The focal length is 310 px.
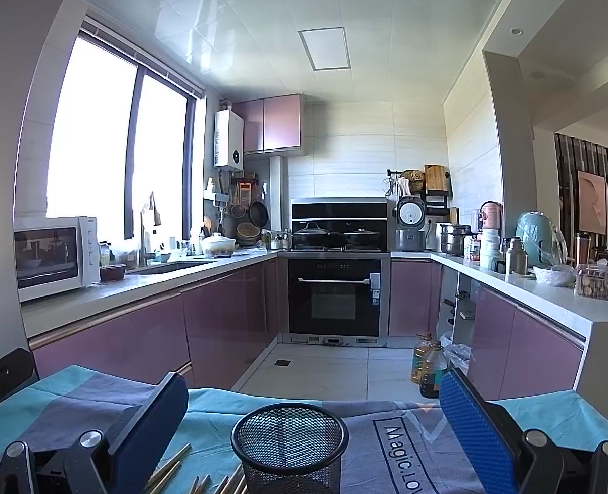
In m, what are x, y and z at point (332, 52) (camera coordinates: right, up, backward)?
(0.197, 1.448, -1.965)

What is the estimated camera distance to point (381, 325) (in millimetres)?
2369

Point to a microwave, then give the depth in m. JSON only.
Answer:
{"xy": [55, 257], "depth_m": 0.761}

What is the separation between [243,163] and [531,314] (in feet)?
9.25

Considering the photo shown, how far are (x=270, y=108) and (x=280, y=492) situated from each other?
301.8cm

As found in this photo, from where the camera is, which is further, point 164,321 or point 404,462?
point 164,321

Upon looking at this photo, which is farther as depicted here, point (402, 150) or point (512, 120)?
point (402, 150)

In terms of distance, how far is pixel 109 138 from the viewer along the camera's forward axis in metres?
1.52

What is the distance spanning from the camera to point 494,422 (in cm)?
6.6

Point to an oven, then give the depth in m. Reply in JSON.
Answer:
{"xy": [335, 298], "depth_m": 2.449}

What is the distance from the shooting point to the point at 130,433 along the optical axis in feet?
0.21

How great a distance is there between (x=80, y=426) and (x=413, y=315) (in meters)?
2.37

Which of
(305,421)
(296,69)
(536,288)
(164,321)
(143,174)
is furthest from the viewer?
(296,69)

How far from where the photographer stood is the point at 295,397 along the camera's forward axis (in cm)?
166.1

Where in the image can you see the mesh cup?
[288, 475]

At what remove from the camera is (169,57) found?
6.004ft

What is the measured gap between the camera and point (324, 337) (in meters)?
2.48

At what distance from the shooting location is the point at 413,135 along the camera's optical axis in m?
2.77

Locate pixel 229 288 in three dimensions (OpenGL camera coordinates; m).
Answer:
(-0.411, -0.224, -1.671)

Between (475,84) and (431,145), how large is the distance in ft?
3.33
